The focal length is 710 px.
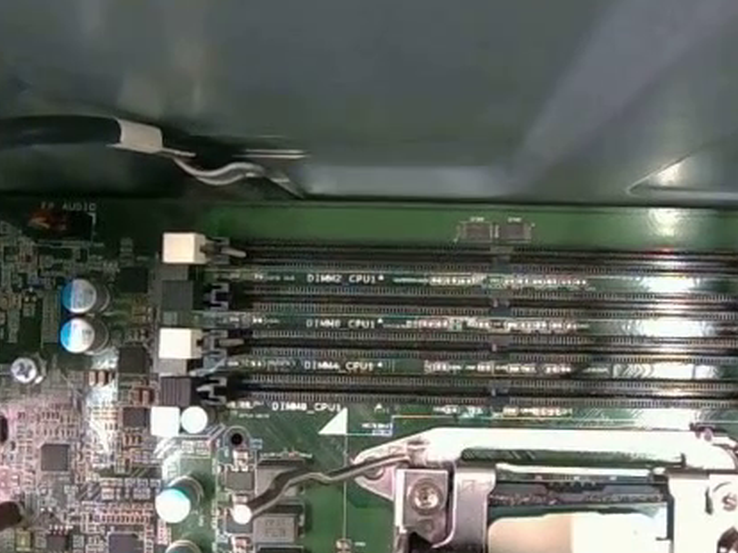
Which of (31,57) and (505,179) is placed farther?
(505,179)

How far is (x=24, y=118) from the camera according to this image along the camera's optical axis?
0.379 feet

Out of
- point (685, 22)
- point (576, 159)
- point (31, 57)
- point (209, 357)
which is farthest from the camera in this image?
point (209, 357)

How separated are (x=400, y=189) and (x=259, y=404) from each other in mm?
61

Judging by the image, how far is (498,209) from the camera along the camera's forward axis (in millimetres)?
167

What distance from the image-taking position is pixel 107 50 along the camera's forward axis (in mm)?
92

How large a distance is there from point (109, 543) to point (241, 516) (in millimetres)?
32

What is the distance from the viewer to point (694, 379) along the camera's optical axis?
0.162 m

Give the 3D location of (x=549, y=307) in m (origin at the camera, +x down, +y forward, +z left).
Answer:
(0.007, 0.165, -0.043)

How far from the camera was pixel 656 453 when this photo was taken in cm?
16.2

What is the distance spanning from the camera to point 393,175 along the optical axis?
16.0 centimetres

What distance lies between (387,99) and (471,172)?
4.9 cm

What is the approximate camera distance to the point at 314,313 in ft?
0.549

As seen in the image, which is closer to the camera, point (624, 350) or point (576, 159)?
point (576, 159)

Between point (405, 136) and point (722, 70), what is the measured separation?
0.186 feet

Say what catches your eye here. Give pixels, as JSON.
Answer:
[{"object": "black cable", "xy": [29, 134]}]

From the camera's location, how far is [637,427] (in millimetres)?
163

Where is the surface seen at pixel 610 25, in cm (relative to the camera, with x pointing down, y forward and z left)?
(-2.7, 7.6, -2.6)
